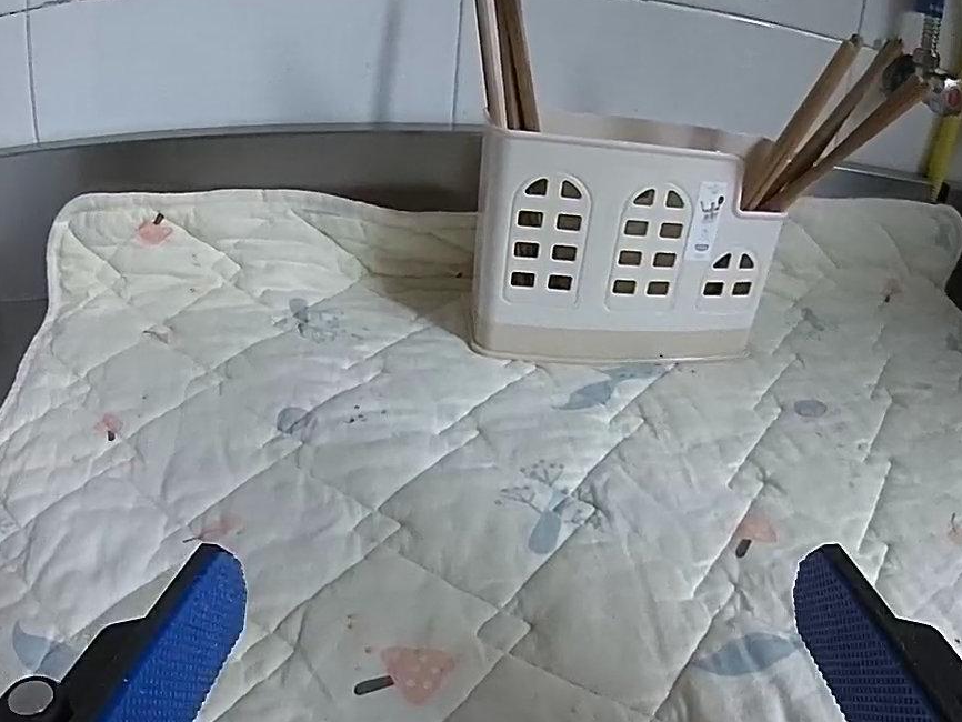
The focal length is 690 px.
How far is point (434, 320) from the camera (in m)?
0.46
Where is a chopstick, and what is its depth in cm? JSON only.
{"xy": [781, 152], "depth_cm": 35.7}
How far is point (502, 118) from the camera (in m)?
0.36
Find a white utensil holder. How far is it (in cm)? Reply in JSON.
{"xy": [621, 242], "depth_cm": 39.5}
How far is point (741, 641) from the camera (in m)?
0.26
